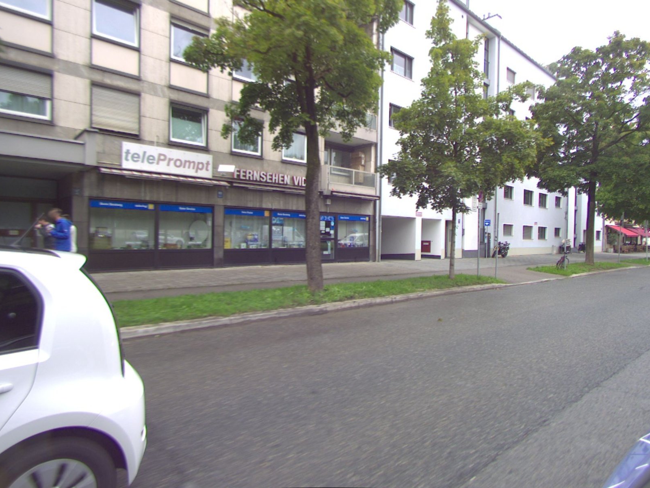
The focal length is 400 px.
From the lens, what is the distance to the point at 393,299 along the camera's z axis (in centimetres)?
1025

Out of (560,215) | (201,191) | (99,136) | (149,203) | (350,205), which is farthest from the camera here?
(560,215)

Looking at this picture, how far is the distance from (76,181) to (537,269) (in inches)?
758

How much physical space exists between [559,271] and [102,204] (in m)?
19.3

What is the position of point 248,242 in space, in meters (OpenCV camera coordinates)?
(-3.05, -0.06, 16.01)

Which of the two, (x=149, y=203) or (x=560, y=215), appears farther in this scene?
(x=560, y=215)

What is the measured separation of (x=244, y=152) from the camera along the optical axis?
15539 mm

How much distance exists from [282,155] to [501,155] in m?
8.39

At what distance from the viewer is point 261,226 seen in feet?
54.9

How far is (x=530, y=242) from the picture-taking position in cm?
3340

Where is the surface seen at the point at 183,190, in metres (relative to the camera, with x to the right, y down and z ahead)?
(-4.91, -1.80, 14.01)

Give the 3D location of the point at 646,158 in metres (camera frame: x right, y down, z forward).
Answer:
(16.07, -4.11, 19.94)

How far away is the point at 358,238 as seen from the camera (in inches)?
804

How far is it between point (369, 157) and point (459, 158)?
6744 mm

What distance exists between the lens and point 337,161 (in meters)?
21.2

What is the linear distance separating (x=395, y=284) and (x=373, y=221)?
360 inches

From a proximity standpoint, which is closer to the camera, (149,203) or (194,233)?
(149,203)

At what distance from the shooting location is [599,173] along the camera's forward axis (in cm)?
2276

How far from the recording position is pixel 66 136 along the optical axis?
11.7 m

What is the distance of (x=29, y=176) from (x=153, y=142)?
4.09 meters

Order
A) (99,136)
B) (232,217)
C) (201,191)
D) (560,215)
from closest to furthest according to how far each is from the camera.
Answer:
(99,136) < (201,191) < (232,217) < (560,215)

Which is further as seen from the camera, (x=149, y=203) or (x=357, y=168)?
(x=357, y=168)

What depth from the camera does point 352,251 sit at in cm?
1954
